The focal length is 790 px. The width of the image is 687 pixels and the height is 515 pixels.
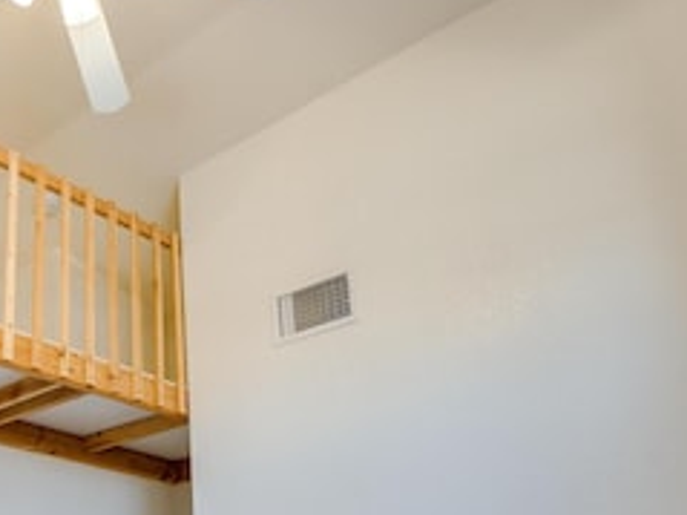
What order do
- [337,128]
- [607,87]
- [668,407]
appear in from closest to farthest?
1. [668,407]
2. [607,87]
3. [337,128]

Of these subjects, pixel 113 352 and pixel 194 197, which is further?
pixel 194 197

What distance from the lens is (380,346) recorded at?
3.18 meters

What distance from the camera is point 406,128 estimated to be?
3.50m

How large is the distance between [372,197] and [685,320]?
1.25m

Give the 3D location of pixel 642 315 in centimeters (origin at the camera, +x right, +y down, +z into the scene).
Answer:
(87, 21, 277)

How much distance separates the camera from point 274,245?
366 cm

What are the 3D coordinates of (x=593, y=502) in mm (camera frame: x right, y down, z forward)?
(728, 758, 2603)

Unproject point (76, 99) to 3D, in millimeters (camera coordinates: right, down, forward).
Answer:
(-1289, -764, 3799)

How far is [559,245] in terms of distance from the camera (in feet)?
9.79

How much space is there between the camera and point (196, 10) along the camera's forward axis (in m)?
3.38

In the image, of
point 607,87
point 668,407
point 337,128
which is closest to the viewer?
point 668,407

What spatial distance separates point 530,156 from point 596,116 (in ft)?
0.73

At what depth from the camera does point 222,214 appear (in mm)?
3909

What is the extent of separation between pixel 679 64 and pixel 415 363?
123 centimetres

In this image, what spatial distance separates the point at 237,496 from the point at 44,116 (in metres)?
2.10

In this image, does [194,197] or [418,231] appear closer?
[418,231]

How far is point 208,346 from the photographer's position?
144 inches

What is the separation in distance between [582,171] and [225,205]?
158 cm

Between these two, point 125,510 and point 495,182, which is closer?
point 495,182

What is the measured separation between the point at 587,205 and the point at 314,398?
116 cm

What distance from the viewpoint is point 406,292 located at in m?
3.22

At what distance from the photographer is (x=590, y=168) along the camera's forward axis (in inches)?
120
